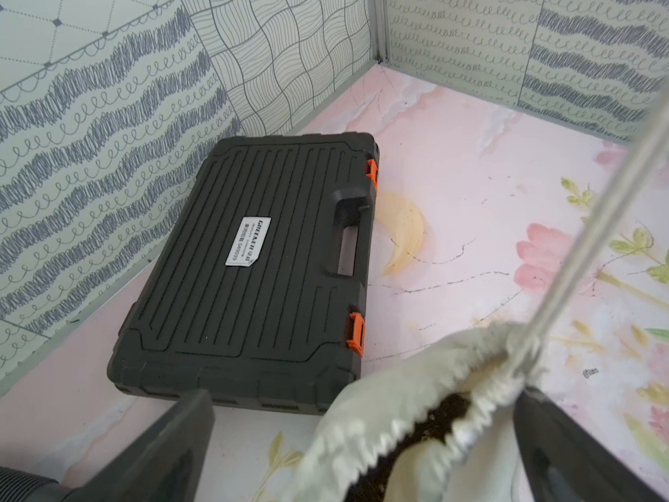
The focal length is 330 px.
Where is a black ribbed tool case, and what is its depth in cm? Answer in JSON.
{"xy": [246, 322], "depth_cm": 36.2}
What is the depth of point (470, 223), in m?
0.489
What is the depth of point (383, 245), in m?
0.489
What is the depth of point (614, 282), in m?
0.414
